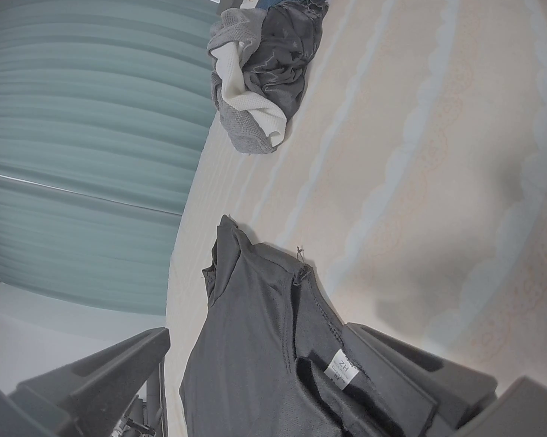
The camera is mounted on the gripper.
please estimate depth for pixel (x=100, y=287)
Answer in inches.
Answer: about 59.6 in
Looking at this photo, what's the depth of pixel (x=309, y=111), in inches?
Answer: about 8.3 in
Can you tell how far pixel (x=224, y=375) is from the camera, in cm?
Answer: about 23.0 cm
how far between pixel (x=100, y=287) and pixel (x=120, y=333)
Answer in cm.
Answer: about 60.5 cm
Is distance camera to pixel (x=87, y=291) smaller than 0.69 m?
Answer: no
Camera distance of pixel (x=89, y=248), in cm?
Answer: about 131.2 cm
